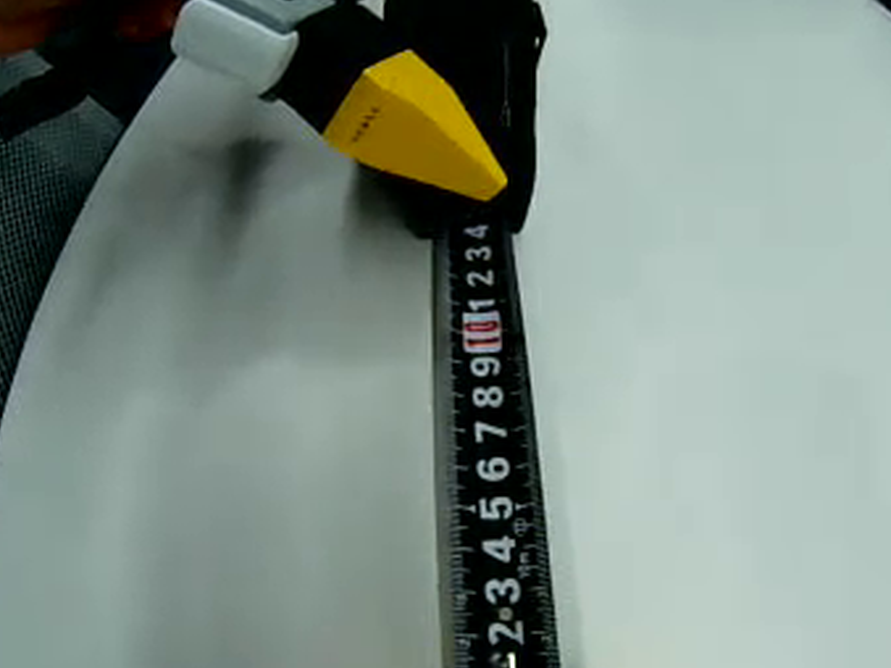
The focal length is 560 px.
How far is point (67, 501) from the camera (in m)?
0.143
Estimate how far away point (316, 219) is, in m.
0.186
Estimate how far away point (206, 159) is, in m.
0.207
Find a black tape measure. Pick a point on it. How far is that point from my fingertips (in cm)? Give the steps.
Where the fingertips would meet: pixel (529, 666), depth ≈ 12.5 cm
Black tape measure: pixel (503, 635), depth ≈ 11.1 cm
Forward = object depth − fingertip depth = 11.1 − 12.5 = -1.4 cm
Right of the fingertips ≈ -0.6 cm
Down from the fingertips ≈ -1.5 cm
Distance = √(forward² + right² + down²) = √((-1.4)² + (-0.6)² + (-1.5)²) = 2.1 cm
